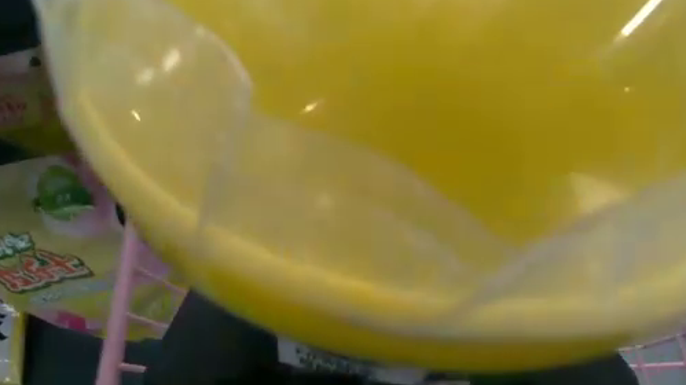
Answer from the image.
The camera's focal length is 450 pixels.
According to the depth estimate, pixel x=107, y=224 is 25.7 centimetres from the camera.
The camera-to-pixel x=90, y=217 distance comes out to 25.7 centimetres.
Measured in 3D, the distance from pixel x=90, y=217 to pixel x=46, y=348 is 23.6 centimetres.
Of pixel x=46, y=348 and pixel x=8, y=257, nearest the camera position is pixel x=8, y=257.
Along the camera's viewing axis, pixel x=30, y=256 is 28.0 centimetres out.
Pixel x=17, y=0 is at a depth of 27.3 centimetres.
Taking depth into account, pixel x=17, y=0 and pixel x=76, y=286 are 18.8 centimetres apart.
